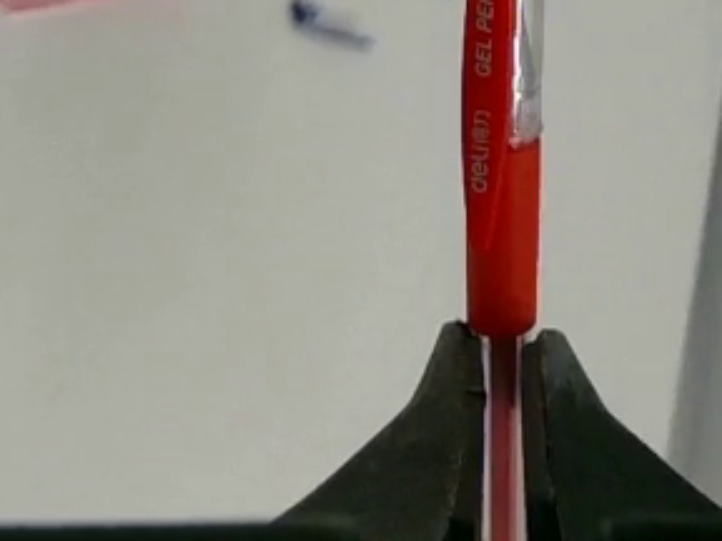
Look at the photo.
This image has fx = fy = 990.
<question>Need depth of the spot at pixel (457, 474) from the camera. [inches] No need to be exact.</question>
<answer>4 inches</answer>
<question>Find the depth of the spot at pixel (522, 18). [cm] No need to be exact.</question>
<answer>12 centimeters</answer>
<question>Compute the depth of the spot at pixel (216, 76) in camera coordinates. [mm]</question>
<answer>440 millimeters</answer>
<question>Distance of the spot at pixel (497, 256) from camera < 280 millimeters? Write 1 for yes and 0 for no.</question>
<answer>1</answer>
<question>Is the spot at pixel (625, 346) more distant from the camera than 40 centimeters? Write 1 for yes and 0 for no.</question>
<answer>1</answer>
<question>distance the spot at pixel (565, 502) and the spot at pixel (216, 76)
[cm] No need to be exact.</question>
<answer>38 centimeters</answer>
